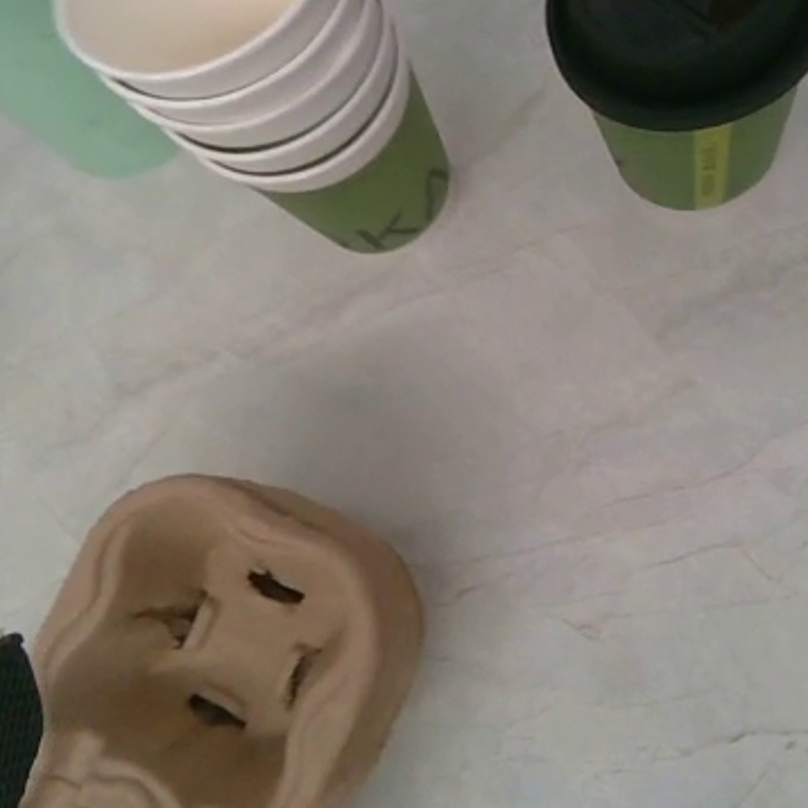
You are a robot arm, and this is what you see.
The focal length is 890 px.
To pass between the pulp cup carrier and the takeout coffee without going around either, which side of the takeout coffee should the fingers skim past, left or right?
left

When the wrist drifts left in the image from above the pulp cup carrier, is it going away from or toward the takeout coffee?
away from

